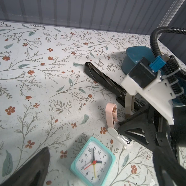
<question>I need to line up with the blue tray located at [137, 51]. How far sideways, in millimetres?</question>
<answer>right by 153 mm</answer>
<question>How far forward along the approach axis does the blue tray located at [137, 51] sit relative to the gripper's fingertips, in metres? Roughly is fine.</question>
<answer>0.38 m</answer>
